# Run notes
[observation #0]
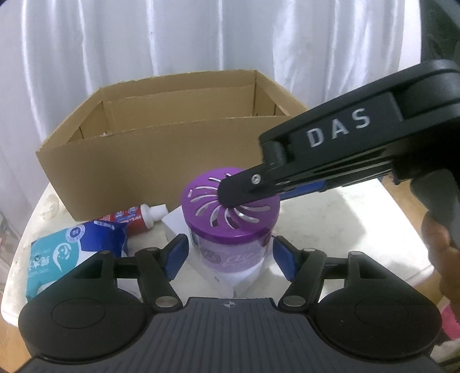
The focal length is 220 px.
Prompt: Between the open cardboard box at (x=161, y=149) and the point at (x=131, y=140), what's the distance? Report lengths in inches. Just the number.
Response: 1.2

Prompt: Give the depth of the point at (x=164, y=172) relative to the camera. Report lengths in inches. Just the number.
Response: 8.3

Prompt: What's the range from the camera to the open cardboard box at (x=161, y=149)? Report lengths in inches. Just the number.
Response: 7.6

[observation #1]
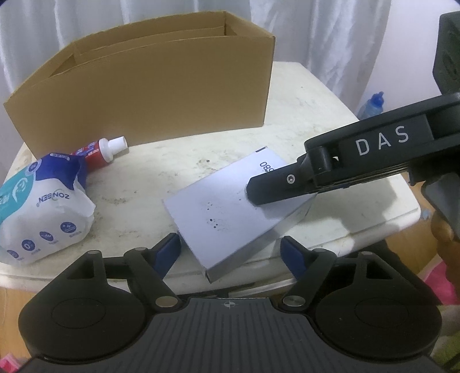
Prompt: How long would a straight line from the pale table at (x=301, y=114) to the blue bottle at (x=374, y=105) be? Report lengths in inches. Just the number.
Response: 37.9

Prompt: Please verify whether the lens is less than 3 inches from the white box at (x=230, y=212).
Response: no

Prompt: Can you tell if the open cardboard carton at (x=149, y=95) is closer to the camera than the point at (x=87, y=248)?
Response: no

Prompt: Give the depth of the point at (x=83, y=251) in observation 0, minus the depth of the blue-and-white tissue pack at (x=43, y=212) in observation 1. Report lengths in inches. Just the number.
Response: 1.1

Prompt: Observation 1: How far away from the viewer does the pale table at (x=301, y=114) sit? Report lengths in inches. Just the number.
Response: 10.8

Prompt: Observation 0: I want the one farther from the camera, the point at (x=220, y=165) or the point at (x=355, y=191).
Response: point at (x=355, y=191)

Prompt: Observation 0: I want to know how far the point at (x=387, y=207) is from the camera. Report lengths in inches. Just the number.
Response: 10.8

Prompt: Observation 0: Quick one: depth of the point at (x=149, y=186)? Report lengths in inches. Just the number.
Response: 8.6

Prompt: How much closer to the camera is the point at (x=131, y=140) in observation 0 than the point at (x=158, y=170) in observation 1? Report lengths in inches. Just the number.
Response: 1.1

